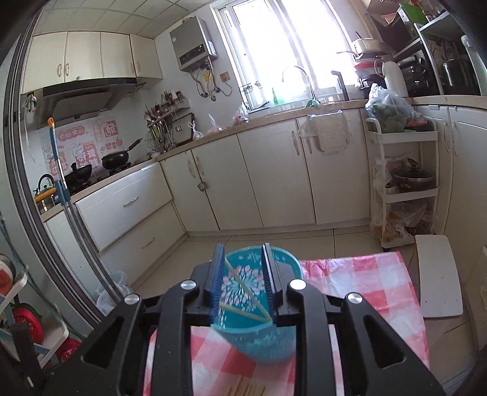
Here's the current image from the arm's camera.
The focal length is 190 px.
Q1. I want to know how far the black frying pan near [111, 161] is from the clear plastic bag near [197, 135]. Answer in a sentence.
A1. The black frying pan near [111, 161] and the clear plastic bag near [197, 135] sit about 0.759 metres from each other.

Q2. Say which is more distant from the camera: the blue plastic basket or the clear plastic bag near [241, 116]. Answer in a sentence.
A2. Between the blue plastic basket and the clear plastic bag near [241, 116], the one lying at greater depth is the clear plastic bag.

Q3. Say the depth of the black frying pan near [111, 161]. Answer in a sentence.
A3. The estimated depth of the black frying pan near [111, 161] from the camera is 1.241 metres.

